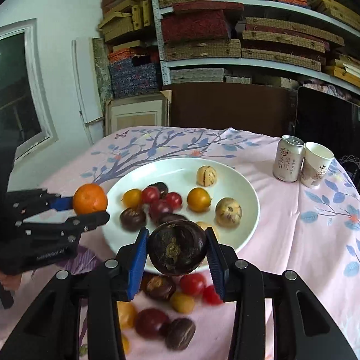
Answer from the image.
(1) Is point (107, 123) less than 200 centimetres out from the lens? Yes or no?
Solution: yes
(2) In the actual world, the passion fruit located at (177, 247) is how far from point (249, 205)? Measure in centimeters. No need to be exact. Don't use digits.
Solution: nineteen centimetres
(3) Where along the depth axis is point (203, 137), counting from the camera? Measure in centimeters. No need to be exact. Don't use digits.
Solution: fifty-two centimetres
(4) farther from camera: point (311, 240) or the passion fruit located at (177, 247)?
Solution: point (311, 240)
